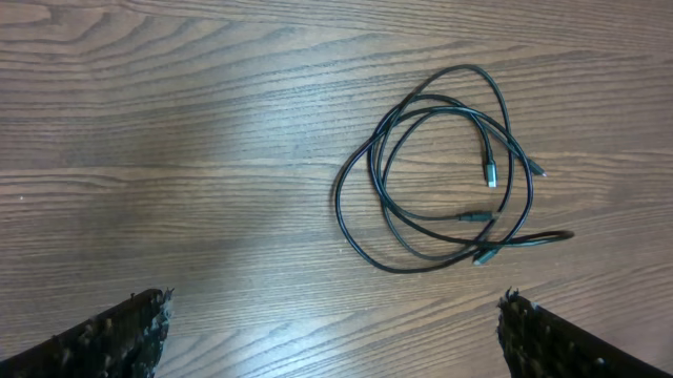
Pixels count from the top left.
From the camera, how far is pixel (463, 286)?
Answer: Estimated at 15.5 inches.
I need to know which of pixel (52, 293) and pixel (523, 132) is farther from the camera.
Answer: That would be pixel (523, 132).
From where the camera is, is pixel (248, 59) the more distant one compared to pixel (408, 237)?
Answer: No.
Please report the distance between the lens and pixel (226, 245).
Answer: That's 12.4 inches.
